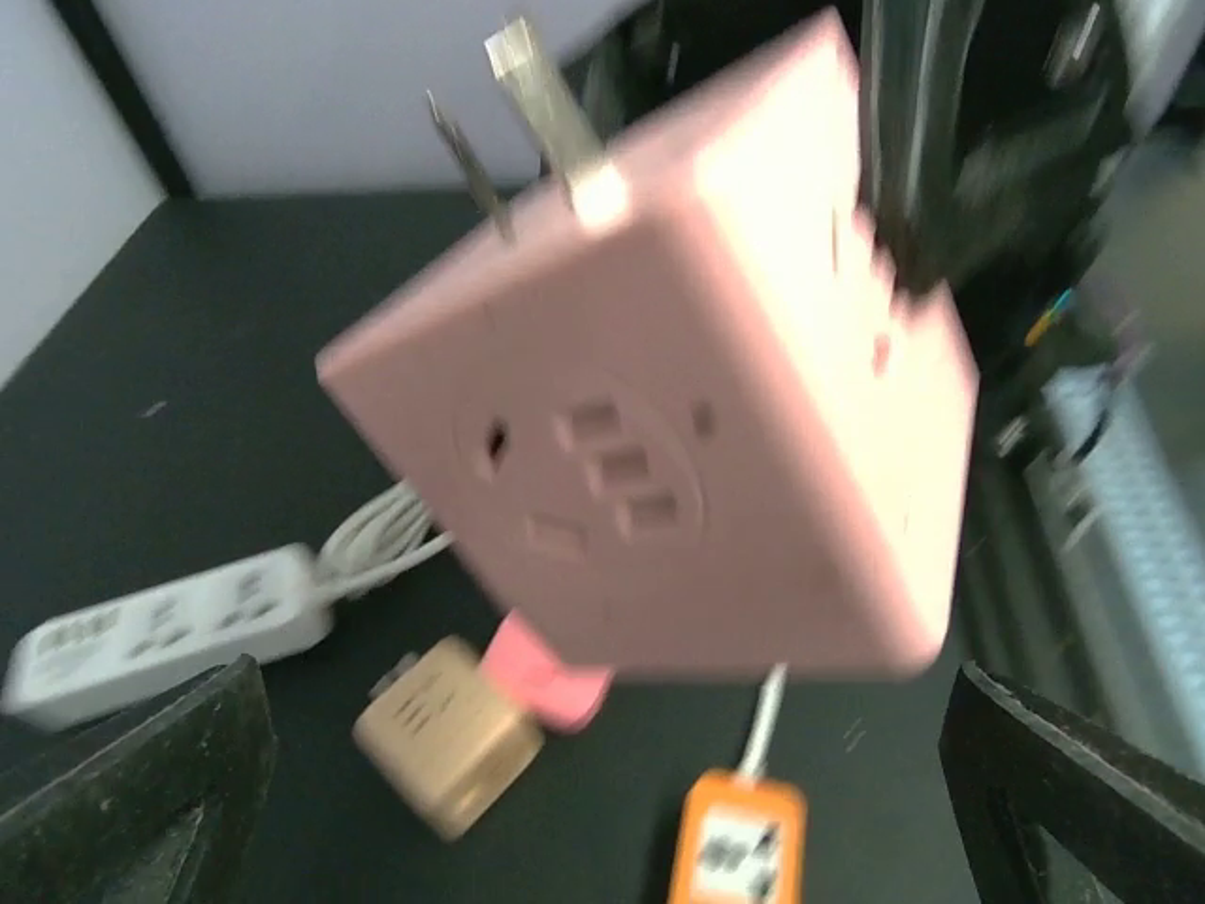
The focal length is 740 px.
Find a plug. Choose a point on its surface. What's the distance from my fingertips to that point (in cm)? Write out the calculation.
Where the fingertips would meet: at (609, 712), depth ≈ 9.6 cm
Plug: at (659, 417), depth ≈ 7.2 cm
Ahead = object depth − fingertip depth = 7.2 − 9.6 = -2.4 cm
Right of the fingertips ≈ 0.5 cm
Down from the fingertips ≈ -3.7 cm
Straight-line distance = √(ahead² + right² + down²) = √((-2.4)² + 0.5² + (-3.7)²) = 4.4 cm
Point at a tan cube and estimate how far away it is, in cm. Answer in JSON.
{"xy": [443, 739], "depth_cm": 32.5}
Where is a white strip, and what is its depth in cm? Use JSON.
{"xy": [160, 637], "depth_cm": 39.5}
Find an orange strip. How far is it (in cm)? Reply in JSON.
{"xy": [742, 852], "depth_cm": 31.0}
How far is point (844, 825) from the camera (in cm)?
34.1
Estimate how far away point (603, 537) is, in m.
0.086
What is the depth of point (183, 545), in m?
0.477
